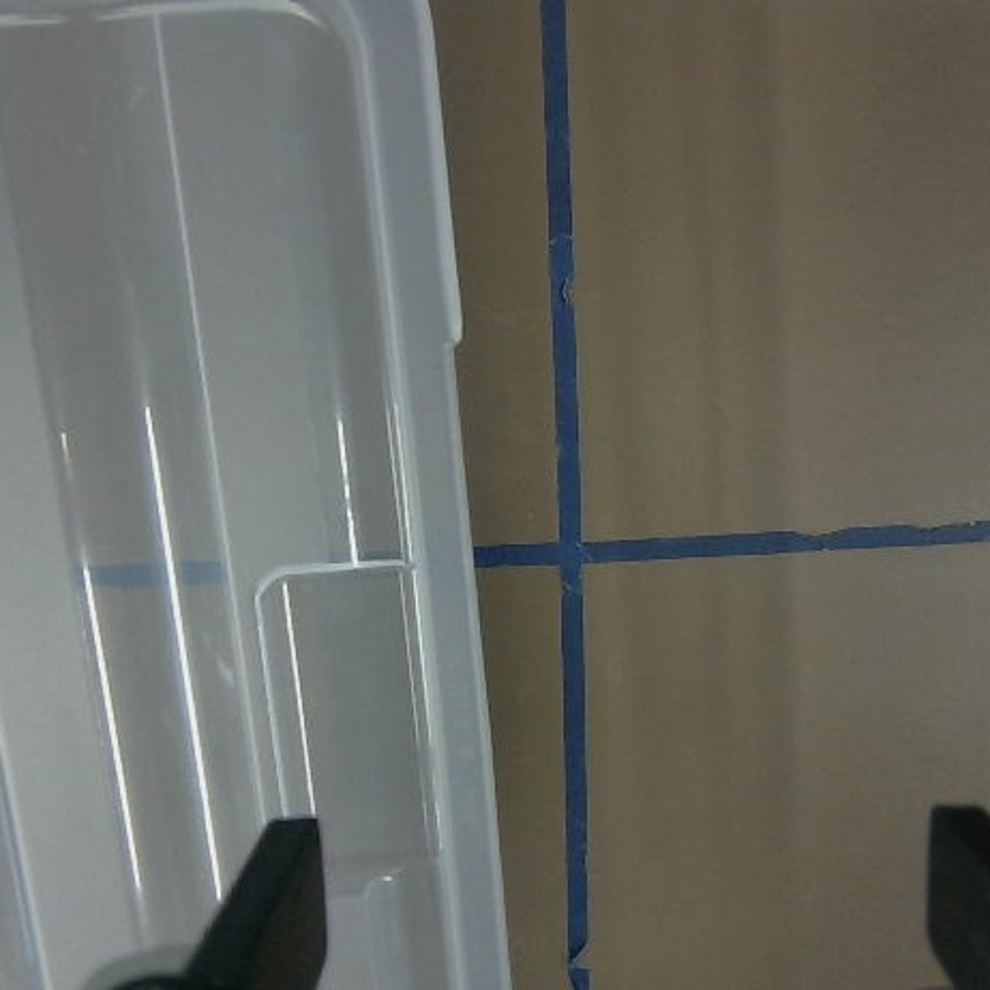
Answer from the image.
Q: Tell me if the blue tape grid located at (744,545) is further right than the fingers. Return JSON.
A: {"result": true}
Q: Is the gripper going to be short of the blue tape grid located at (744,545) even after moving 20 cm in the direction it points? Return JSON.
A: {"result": true}
